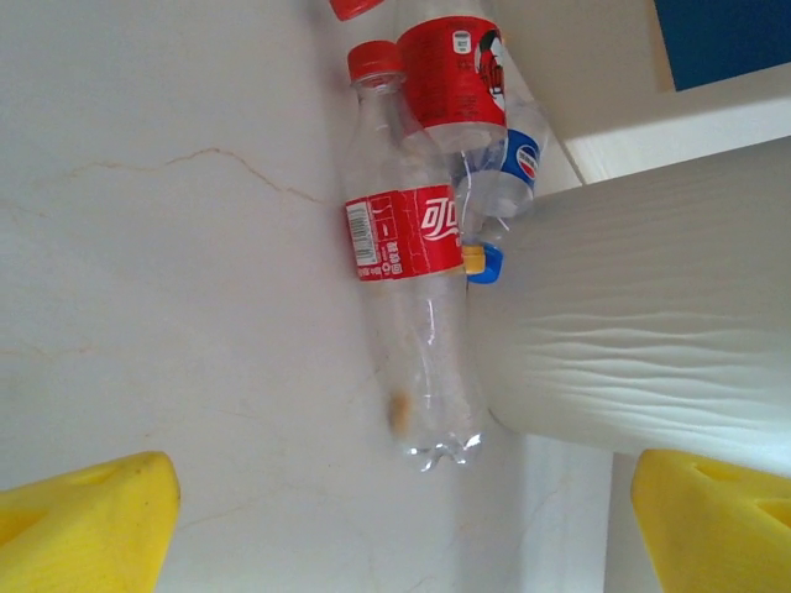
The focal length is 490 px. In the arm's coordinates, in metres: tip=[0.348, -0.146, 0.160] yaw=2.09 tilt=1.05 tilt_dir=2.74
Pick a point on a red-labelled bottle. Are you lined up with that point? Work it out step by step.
Red-labelled bottle: pixel (409, 308)
Where the gripper would land if it went straight down: (90, 419)
Offset right in the image ≈ 0.144 m
Offset up in the image ≈ 0.047 m
Image right, in the arm's axes = (cos(yaw), sin(yaw)) = (cos(2.09), sin(2.09)) = (-0.496, 0.868)
Image up, in the arm's axes = (-sin(yaw), cos(yaw)) = (-0.868, -0.496)
Move = offset right × image right + offset up × image up = 0.144 × (-0.496, 0.868) + 0.047 × (-0.868, -0.496) = (-0.112, 0.102) m
Target = tip + move = (0.348, -0.146) + (-0.112, 0.102) = (0.236, -0.044) m
Distance to move = √((-0.112)² + 0.102²) = 0.151 m
Lined up (within 0.02 m)? 0.151 ≥ 0.02, so no
